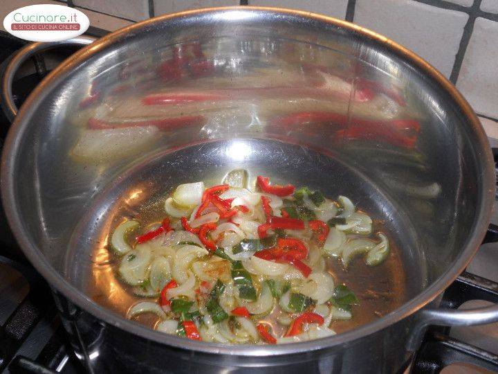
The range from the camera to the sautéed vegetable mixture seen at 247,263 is 45 cm.
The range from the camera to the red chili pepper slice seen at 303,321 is 43 cm.
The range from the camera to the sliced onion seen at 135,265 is 46 cm.
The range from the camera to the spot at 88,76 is 46 cm.
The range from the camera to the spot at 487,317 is 35 cm.
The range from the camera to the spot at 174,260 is 45 cm.
